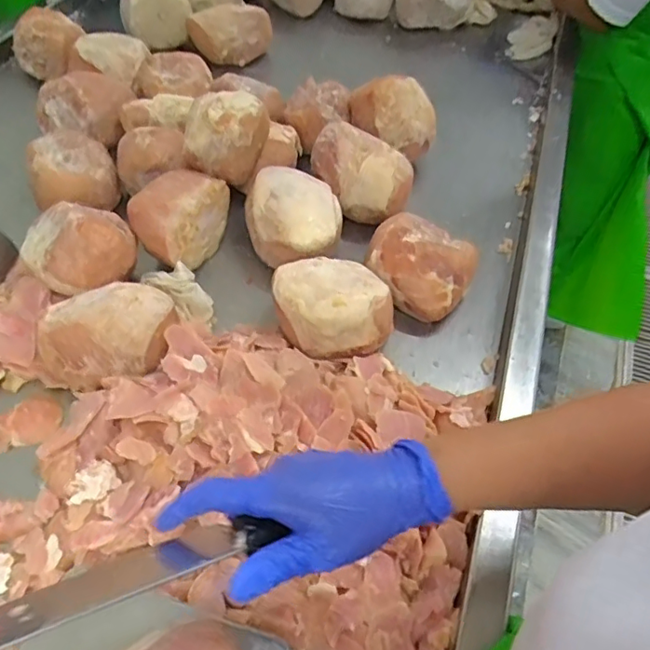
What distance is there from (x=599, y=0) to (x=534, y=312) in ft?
2.378

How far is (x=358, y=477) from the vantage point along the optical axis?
35.4cm

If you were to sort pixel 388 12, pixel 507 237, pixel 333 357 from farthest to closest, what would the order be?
pixel 388 12, pixel 507 237, pixel 333 357

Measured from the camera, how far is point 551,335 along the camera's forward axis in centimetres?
174.0

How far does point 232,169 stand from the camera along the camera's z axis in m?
0.764

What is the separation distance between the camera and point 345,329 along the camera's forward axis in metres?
0.627

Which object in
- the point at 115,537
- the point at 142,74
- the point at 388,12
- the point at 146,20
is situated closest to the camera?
the point at 115,537

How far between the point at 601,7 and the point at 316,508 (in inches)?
44.60

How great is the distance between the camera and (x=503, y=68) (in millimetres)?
1142

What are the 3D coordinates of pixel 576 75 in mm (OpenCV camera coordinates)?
(532, -526, 1192)

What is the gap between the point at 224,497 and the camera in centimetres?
33.7

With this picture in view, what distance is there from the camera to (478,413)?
607 millimetres

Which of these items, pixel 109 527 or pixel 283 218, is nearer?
pixel 109 527

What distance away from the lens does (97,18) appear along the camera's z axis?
1.259 meters

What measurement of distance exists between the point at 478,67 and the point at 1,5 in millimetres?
1288

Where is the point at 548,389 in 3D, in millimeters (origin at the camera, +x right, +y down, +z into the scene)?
(686, 198, 1729)

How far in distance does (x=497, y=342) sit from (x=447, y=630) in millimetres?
327

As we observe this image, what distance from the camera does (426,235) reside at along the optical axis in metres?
0.705

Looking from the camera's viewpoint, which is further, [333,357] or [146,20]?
[146,20]

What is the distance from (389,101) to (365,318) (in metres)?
0.408

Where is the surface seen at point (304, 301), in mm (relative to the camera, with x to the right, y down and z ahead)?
(-23, -27, 633)

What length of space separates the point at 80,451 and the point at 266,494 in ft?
1.130
